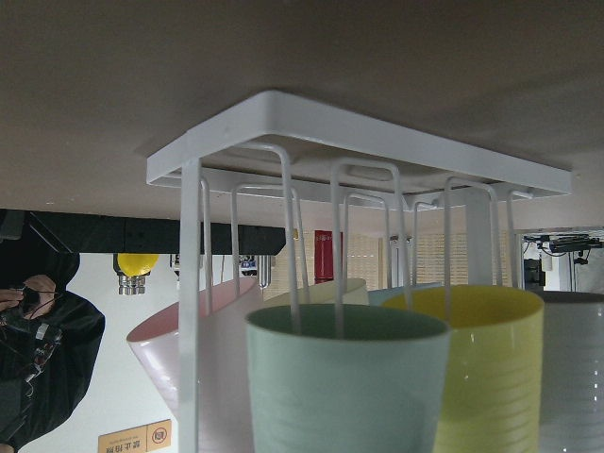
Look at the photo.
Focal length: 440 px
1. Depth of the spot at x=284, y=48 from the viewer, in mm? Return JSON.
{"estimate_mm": 116}
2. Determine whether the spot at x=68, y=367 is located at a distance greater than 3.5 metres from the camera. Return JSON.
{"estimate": false}
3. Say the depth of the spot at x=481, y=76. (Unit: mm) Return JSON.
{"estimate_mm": 133}
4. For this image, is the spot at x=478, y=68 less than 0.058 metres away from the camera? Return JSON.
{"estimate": false}
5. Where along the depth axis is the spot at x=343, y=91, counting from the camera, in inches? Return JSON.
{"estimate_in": 5.7}
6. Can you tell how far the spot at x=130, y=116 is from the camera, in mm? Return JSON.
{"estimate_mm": 171}
